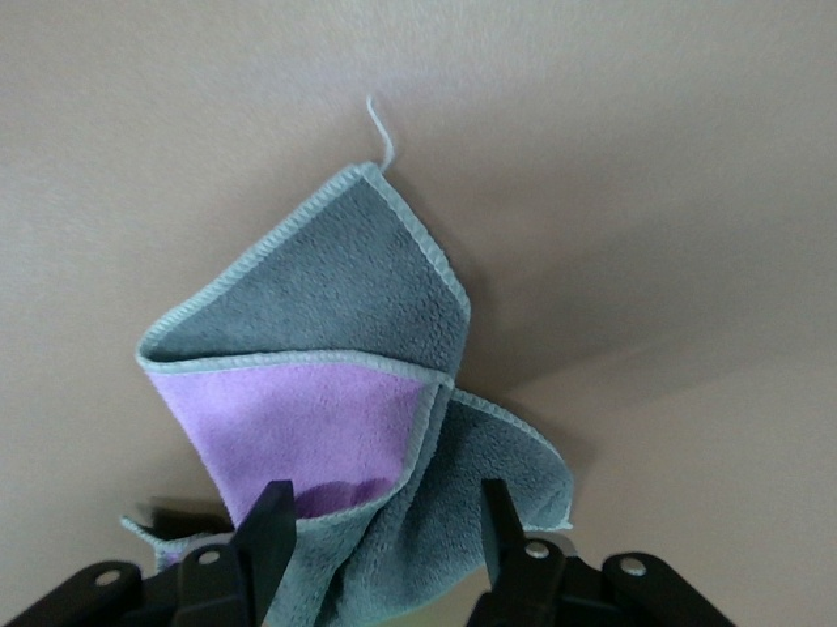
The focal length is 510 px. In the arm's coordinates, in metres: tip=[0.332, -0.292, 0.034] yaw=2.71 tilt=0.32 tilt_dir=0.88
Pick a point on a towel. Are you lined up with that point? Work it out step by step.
Towel: at (347, 392)
Where the gripper would land: (394, 464)
Offset right in the picture ~ -0.021 m
Offset up in the picture ~ 0.016 m
Picture right, in the arm's axes = (cos(yaw), sin(yaw)) = (cos(2.71), sin(2.71)) = (-0.908, 0.418)
Picture up, in the arm's axes = (-sin(yaw), cos(yaw)) = (-0.418, -0.908)
Move = offset right * picture right + offset up * picture up = -0.021 * (-0.908, 0.418) + 0.016 * (-0.418, -0.908) = (0.012, -0.023) m
Target = tip + move = (0.332, -0.292) + (0.012, -0.023) = (0.344, -0.315) m
Distance to move = sqrt(0.012**2 + (-0.023)**2) = 0.026 m
Lined up (within 0.02 m)? 0.026 >= 0.02, so no
